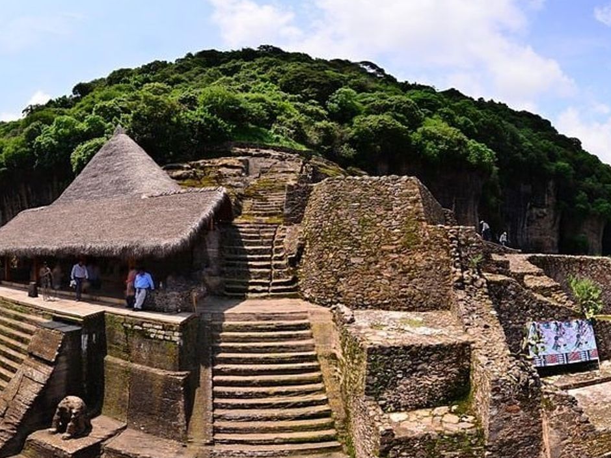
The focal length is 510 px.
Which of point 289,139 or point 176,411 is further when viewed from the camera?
point 289,139

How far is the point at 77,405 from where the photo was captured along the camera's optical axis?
8831 mm

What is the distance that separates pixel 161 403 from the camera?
29.2 ft

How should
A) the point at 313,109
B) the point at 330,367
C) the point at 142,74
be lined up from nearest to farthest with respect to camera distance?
the point at 330,367, the point at 313,109, the point at 142,74

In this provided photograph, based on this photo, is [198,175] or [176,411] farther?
[198,175]

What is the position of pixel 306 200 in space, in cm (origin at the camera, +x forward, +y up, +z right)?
(1480, 82, 3)

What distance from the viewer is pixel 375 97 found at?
3583 centimetres

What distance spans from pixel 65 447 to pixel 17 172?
28.7m

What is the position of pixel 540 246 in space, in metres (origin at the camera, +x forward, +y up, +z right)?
(42.39, -1.42, 19.29)

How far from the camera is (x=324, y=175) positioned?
2157 cm

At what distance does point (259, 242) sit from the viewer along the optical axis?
46.8 ft

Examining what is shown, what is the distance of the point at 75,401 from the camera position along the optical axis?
886cm

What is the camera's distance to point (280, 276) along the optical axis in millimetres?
12984

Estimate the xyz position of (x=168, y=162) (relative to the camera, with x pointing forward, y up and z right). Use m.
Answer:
(23.43, 3.06, -6.33)

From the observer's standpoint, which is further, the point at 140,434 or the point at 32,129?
the point at 32,129

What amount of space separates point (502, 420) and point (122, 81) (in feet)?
146

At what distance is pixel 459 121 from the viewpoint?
38349mm

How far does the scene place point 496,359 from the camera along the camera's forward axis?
28.1 ft

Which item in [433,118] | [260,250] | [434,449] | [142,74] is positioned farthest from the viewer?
[142,74]

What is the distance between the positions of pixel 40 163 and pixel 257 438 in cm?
2668

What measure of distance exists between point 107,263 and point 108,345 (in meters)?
4.13

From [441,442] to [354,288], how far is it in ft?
14.4

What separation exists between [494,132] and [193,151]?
26.9 metres
